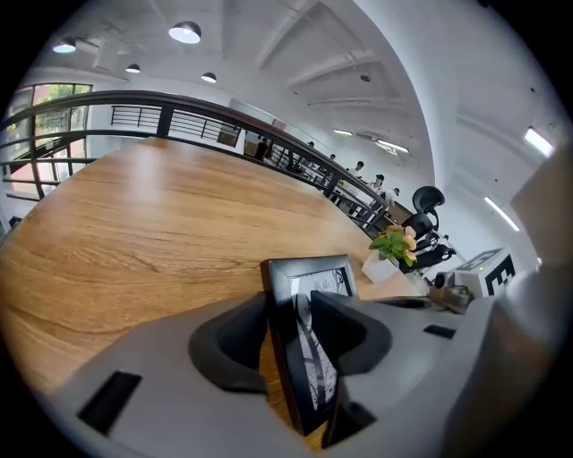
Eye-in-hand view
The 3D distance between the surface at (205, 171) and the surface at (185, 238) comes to 27.1 centimeters.
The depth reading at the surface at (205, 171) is 33.5 centimeters.
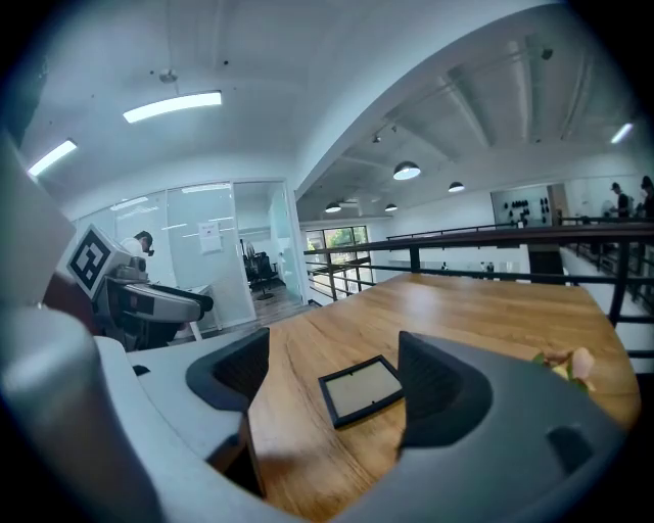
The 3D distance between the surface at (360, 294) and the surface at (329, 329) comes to 30.1 centimeters.
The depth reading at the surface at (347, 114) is 119.4 centimeters.
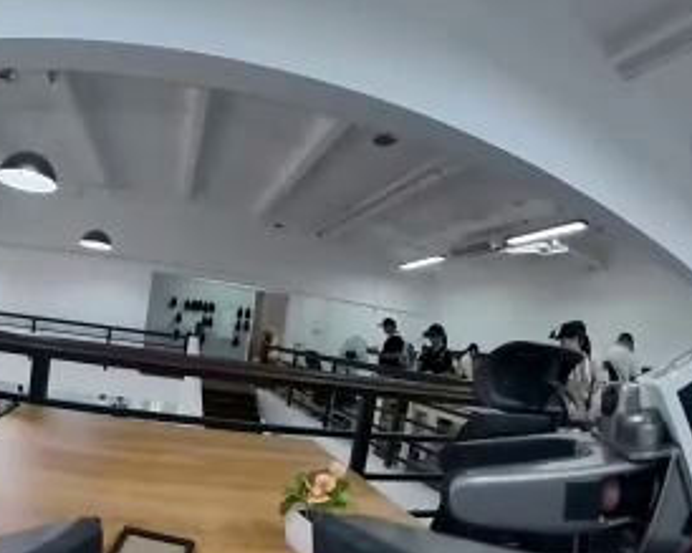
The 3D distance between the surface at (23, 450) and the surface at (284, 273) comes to 554.4 centimeters.
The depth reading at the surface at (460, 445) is 27.3 centimeters.
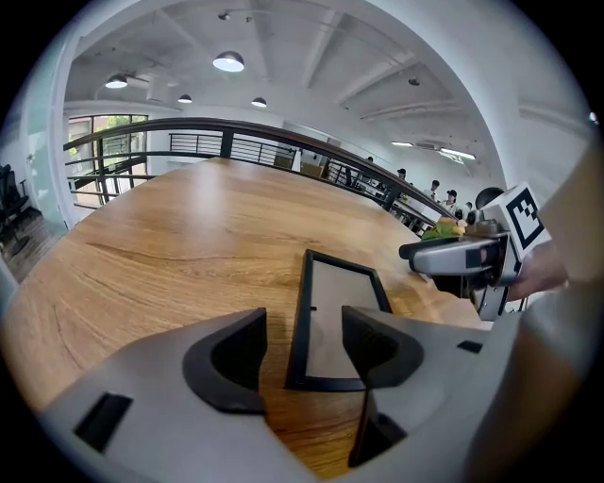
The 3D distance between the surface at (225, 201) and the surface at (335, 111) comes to 616.2 centimeters.
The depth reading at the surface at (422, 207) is 200.0 centimeters.
